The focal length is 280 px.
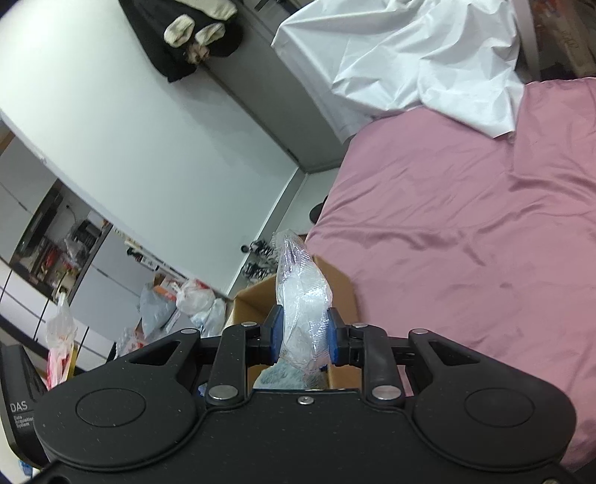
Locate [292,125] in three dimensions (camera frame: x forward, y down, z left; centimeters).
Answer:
(140.4, -64.6, 7.0)

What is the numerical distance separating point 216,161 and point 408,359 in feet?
4.640

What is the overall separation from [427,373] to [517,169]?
1.171 feet

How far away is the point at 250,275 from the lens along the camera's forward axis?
125.1cm

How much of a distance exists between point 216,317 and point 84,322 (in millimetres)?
1430

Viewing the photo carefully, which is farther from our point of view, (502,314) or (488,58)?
(488,58)

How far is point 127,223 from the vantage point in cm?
104.5

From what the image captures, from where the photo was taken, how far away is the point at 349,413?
0.166 ft

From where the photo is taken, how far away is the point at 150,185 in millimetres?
1102

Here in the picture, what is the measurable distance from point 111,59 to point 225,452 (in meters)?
1.529

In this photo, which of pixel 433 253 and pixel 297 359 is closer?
pixel 297 359

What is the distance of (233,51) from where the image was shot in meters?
1.012

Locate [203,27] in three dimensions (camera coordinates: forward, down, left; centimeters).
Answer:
(78.2, -85.0, 39.6)

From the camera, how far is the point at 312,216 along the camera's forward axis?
1.317 m

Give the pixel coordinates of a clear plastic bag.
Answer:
(302,298)

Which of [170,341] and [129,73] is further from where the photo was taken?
[129,73]

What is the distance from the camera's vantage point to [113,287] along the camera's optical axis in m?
1.864

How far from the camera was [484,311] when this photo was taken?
0.242 meters
